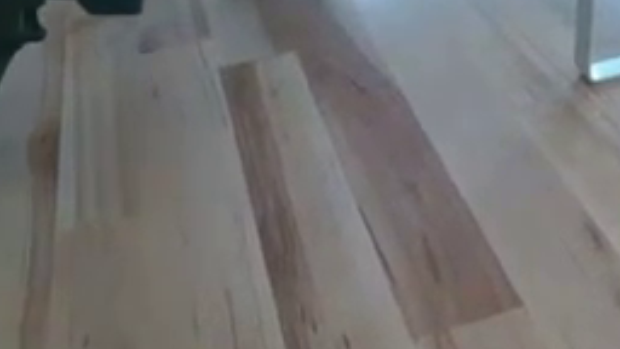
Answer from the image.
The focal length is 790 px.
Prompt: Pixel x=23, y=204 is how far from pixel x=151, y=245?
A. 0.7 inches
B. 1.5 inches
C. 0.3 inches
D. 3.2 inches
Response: D

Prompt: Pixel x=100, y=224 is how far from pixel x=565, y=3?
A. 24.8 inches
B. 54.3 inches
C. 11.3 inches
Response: C

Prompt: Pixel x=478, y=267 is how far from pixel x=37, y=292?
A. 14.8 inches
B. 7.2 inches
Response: B

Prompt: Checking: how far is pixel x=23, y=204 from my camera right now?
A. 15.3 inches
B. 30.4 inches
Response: A

